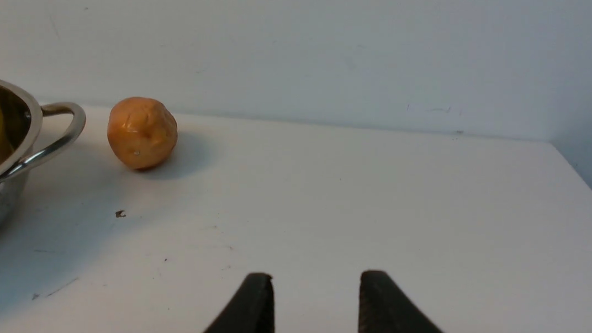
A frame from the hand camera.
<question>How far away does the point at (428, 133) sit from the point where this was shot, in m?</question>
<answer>0.586 meters</answer>
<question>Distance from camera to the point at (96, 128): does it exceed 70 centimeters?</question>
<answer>no</answer>
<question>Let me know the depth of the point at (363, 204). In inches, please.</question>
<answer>17.9 inches</answer>
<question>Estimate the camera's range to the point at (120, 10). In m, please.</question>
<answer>0.543 meters</answer>
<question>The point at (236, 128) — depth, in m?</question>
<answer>0.564 meters</answer>
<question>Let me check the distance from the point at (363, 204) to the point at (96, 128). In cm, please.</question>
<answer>29.8 centimeters</answer>
